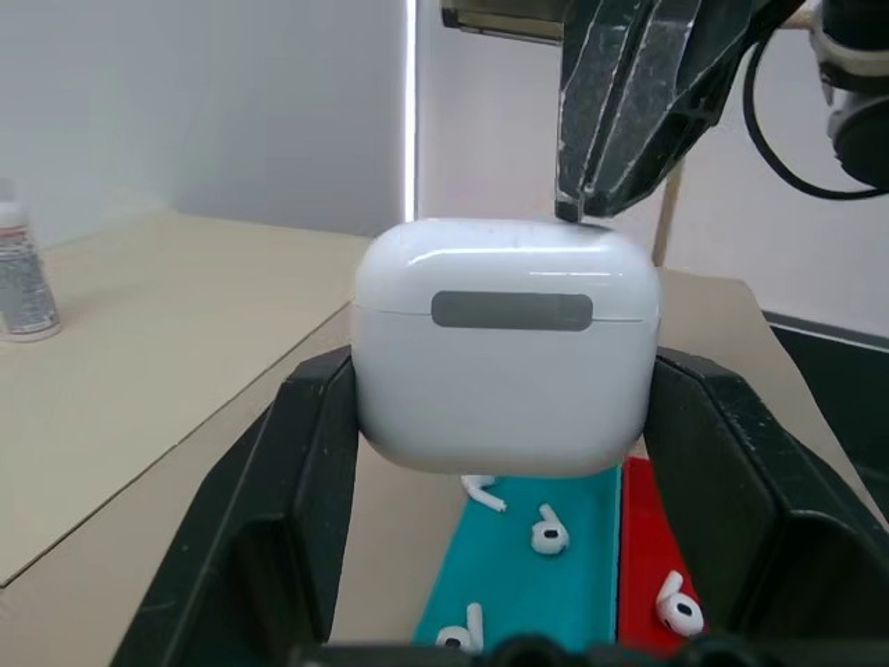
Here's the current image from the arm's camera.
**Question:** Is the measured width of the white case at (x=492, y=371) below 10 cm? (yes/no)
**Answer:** Yes.

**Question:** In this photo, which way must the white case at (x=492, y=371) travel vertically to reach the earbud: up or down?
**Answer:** down

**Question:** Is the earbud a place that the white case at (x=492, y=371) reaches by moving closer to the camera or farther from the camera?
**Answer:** farther

